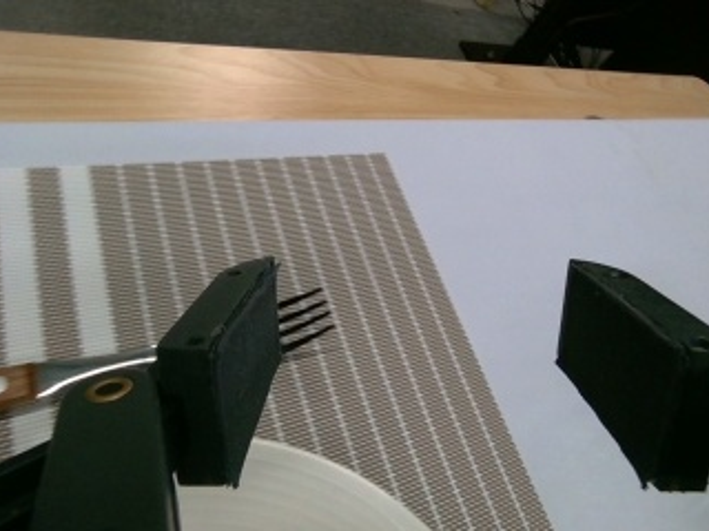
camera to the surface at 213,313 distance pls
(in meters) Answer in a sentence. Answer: Its depth is about 0.079 meters.
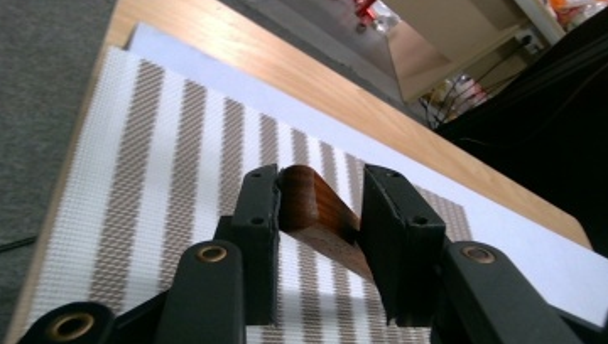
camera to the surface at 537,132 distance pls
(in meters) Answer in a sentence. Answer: Its depth is about 1.481 meters.
